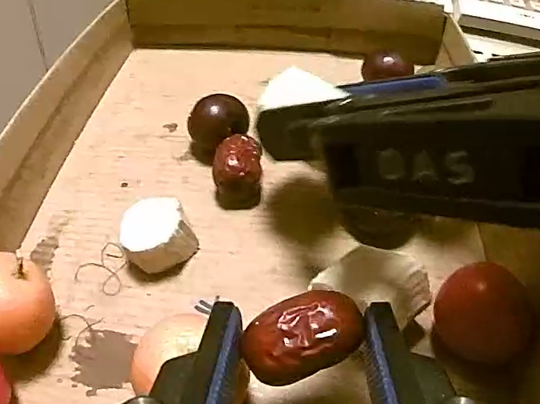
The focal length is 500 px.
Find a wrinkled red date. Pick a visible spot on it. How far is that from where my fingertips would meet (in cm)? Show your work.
Where the fingertips would meet: at (300, 316), depth ~ 13.1 cm
Wrinkled red date: at (302, 347), depth ~ 11.0 cm
Forward = object depth - fingertip depth = 11.0 - 13.1 = -2.1 cm
Right of the fingertips ~ 0.0 cm
Down from the fingertips ~ 0.2 cm
Straight-line distance = sqrt(forward**2 + right**2 + down**2) = sqrt((-2.1)**2 + 0.0**2 + 0.2**2) = 2.1 cm
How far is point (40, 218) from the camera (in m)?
0.192
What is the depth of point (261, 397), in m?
0.143
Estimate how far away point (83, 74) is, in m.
0.237
